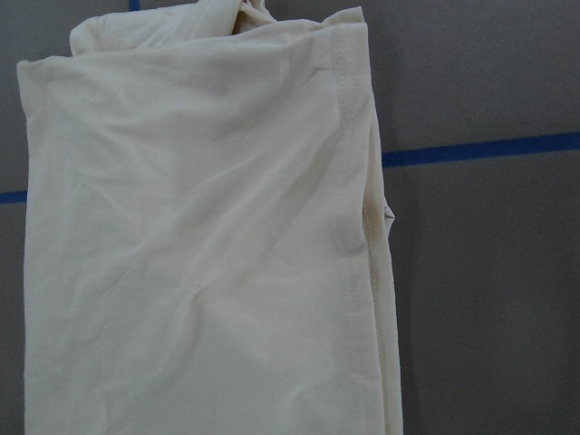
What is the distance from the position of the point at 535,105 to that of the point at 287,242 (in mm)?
174

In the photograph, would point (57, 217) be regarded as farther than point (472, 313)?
Yes

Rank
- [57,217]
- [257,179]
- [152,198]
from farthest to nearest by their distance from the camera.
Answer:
[57,217] > [152,198] > [257,179]

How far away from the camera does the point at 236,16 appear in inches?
11.81

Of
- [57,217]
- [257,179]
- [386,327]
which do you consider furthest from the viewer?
[57,217]

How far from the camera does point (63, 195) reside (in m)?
0.333

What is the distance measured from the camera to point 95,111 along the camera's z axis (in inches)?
12.65

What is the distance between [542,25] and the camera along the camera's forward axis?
25.1 cm

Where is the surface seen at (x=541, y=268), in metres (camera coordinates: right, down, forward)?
(0.149, 0.031, 0.249)

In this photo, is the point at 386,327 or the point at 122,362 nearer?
the point at 386,327

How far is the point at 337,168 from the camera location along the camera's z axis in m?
0.272

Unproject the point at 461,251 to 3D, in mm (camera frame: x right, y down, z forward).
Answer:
(107, 22, 262)

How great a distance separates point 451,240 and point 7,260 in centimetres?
37.3

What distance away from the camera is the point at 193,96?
1.006 ft

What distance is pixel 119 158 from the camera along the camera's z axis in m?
0.318

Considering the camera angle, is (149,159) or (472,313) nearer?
(472,313)

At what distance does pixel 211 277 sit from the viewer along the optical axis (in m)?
0.291

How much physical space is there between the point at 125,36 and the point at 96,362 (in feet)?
0.823

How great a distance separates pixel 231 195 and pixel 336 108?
0.093m

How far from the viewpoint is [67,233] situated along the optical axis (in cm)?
32.9

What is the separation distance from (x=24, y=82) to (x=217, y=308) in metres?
0.245

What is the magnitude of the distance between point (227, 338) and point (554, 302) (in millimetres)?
205

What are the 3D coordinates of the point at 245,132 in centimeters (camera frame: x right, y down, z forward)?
(-3.2, -5.9, 29.5)
